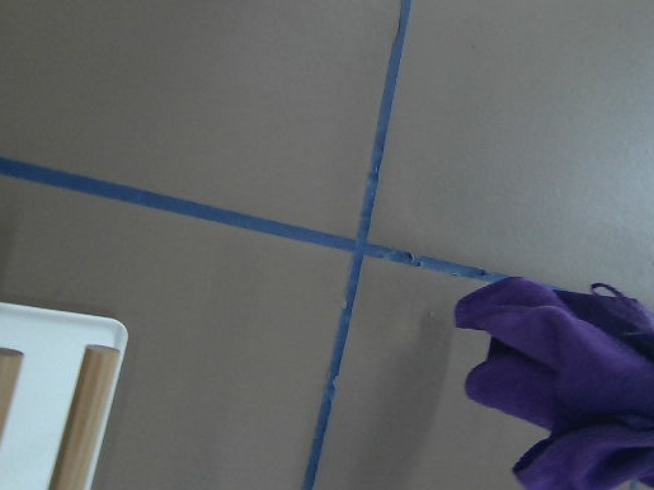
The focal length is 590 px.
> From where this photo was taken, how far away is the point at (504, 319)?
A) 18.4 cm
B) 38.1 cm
B) 38.1 cm
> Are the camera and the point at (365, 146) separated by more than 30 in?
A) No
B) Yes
A) No
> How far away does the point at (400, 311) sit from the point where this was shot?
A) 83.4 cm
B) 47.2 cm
B) 47.2 cm
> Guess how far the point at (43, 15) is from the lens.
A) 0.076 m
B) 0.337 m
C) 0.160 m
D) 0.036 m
B) 0.337 m
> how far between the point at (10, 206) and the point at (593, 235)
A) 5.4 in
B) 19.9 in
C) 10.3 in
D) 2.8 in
B) 19.9 in
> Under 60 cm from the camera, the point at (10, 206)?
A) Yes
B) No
A) Yes
